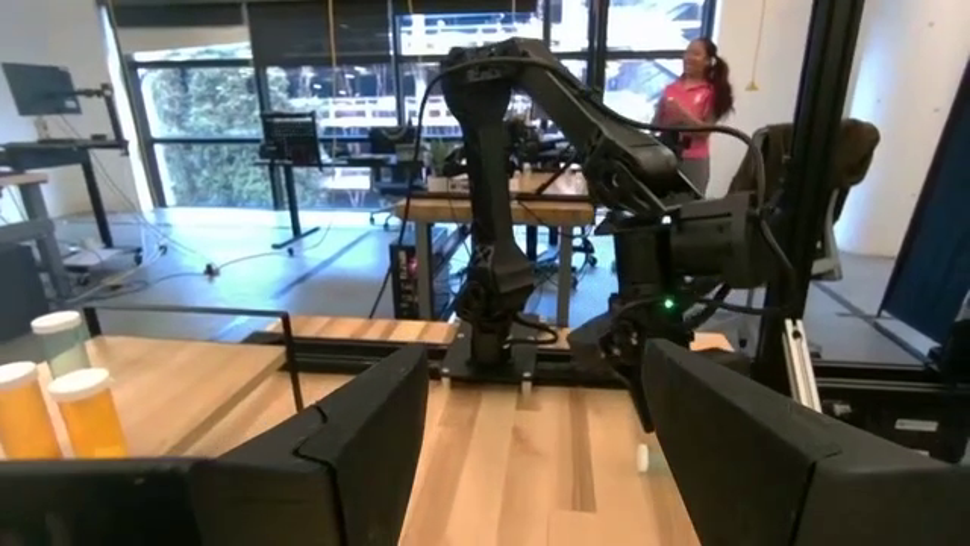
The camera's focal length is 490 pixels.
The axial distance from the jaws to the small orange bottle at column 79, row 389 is 136mm.
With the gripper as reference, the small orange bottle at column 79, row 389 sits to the left.
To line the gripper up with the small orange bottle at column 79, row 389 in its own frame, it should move 240mm left and 95mm down.
